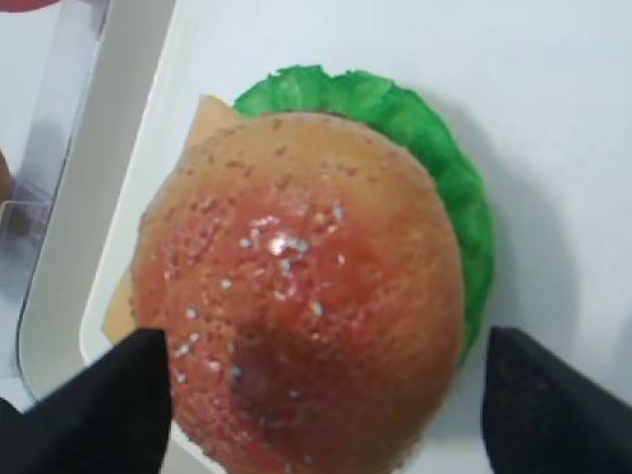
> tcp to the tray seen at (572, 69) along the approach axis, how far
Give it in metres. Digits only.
0.080
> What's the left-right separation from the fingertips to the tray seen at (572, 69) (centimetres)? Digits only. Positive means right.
7.1
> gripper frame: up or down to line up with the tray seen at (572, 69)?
up
